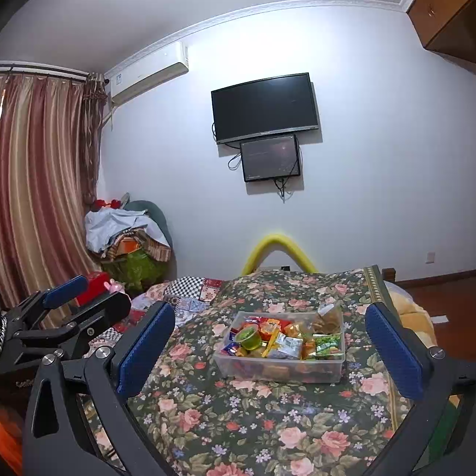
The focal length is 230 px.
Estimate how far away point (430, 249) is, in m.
1.525
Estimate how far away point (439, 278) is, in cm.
155.9
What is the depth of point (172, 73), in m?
1.416
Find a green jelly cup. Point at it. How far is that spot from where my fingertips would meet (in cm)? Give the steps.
Where the fingertips would meet: at (270, 304), depth ≈ 12.9 cm
Green jelly cup: at (249, 338), depth ≈ 42.5 cm
Forward = object depth − fingertip depth = 42.5 − 12.9 = 29.6 cm
Right of the fingertips ≈ -3.9 cm
Down from the fingertips ≈ 15.7 cm
Total distance = √(forward² + right² + down²) = √(29.6² + (-3.9)² + 15.7²) = 33.7 cm
